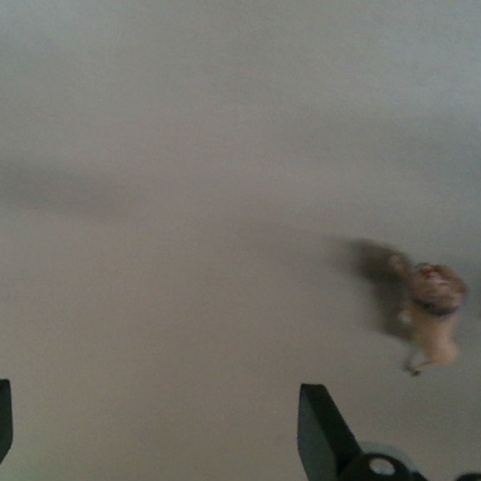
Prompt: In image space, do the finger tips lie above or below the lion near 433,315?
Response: below

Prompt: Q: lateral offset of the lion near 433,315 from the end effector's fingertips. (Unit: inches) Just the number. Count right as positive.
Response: 7.1

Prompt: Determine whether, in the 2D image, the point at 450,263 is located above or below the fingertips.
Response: above

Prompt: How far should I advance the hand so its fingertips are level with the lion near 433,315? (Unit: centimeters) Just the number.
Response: 16.8

